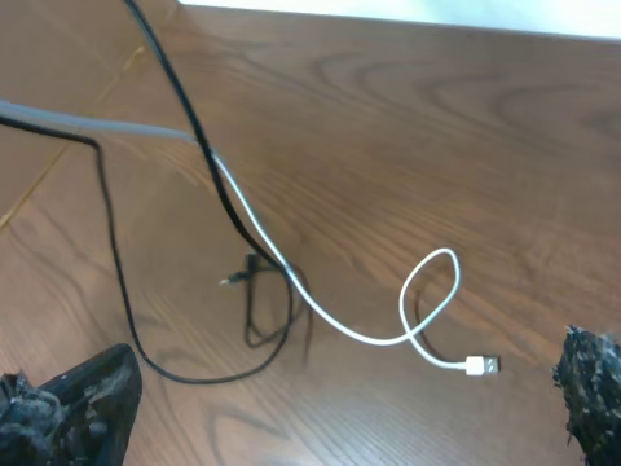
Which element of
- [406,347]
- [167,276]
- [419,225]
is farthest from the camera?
[167,276]

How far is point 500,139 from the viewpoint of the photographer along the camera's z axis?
446mm

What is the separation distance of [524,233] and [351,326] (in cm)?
19.6

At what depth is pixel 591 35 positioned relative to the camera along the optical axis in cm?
44.1

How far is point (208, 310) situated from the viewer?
1.777 feet

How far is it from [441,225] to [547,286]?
0.389ft

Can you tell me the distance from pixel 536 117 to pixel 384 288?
0.247m

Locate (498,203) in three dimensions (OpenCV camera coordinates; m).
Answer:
(0.193, -0.030, 0.417)

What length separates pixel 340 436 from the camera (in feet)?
1.301

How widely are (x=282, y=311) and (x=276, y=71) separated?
0.407 metres

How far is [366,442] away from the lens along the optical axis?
0.384 meters

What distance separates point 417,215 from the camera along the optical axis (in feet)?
1.497

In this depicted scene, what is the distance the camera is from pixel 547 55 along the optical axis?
46.1 centimetres

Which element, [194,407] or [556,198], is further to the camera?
[194,407]

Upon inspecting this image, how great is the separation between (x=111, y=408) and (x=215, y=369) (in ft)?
1.427

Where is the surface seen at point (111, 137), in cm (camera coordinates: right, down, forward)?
(-38.9, -18.7, 84.9)

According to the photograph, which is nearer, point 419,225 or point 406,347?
point 406,347

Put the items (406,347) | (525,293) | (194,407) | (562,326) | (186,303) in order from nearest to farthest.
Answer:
1. (562,326)
2. (525,293)
3. (406,347)
4. (194,407)
5. (186,303)

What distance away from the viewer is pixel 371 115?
549 millimetres

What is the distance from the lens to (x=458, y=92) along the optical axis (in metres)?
0.499

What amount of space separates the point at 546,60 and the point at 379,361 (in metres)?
0.384

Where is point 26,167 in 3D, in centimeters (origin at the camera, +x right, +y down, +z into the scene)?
(-58.4, -13.5, 89.9)

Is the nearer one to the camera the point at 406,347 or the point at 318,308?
the point at 406,347
